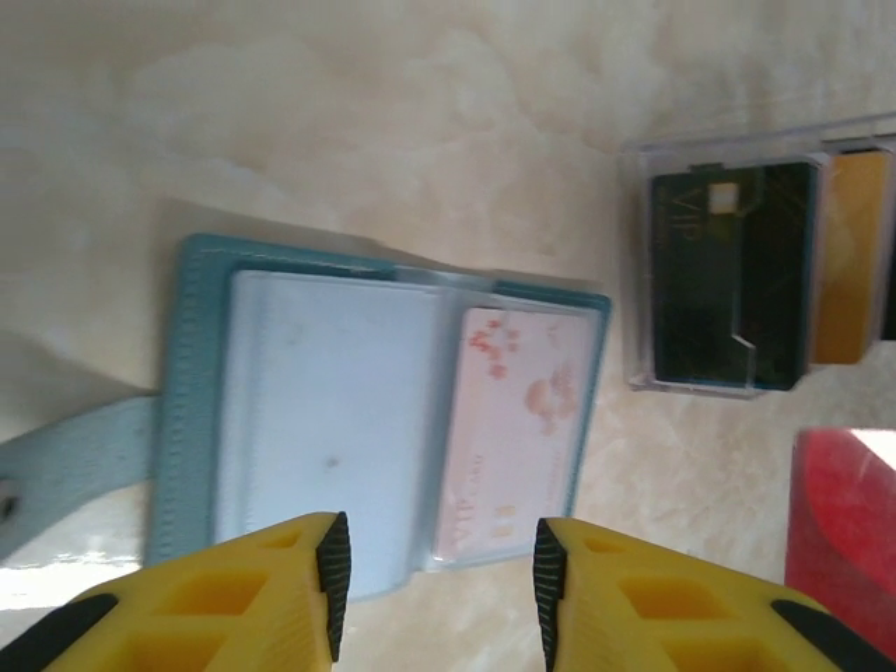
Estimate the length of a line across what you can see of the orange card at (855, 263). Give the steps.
Actual size ≈ 8.9 cm
Edges: (846, 363), (867, 150)
Size in pixels = √((867 - 846)² + (363 - 150)²) = 214 px
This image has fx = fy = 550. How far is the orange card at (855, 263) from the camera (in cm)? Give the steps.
Depth = focal length × actual size / size in pixels = 550 × 8.9 / 214 = 22.9 cm
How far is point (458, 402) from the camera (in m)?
0.175
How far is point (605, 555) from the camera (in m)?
0.075
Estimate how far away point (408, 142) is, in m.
0.161
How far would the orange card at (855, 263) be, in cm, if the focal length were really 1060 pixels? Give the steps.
Depth = focal length × actual size / size in pixels = 1060 × 8.9 / 214 = 44.1 cm
